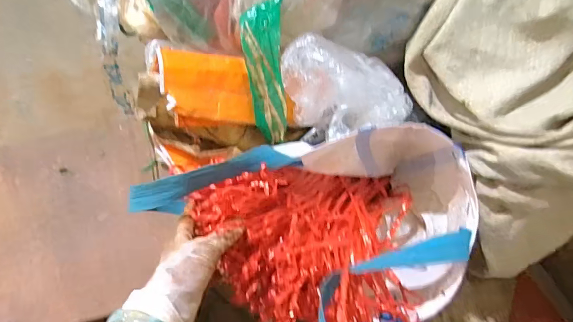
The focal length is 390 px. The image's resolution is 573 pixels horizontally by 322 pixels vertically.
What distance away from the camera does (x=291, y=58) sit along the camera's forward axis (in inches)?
16.29

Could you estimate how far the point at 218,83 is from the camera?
435 millimetres

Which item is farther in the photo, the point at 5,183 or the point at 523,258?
the point at 523,258

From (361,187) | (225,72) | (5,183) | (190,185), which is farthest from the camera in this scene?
(5,183)

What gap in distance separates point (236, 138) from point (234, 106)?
0.04m

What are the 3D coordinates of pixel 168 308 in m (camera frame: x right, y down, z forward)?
(-0.088, 0.107, 0.284)

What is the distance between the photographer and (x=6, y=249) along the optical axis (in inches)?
19.37

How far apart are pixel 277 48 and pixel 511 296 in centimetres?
64.5

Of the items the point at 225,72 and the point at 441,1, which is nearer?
the point at 225,72

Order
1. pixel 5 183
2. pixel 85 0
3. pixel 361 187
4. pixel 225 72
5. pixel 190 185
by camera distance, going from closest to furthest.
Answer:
pixel 190 185 < pixel 225 72 < pixel 361 187 < pixel 5 183 < pixel 85 0

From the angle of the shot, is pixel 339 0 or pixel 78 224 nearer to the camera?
pixel 339 0

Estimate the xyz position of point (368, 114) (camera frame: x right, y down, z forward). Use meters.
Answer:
(0.092, -0.054, 0.446)

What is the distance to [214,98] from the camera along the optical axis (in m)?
0.43

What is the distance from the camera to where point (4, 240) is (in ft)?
1.63

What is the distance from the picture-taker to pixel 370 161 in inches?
18.94

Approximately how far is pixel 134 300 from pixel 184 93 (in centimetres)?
21.3

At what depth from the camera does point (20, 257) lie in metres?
0.49

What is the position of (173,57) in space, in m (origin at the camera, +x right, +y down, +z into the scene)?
(-0.127, -0.116, 0.414)

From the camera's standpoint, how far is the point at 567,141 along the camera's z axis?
481mm

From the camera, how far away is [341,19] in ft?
1.63

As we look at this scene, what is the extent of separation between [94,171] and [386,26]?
0.47m

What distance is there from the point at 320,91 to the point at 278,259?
191mm

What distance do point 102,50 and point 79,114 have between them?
1.452 feet
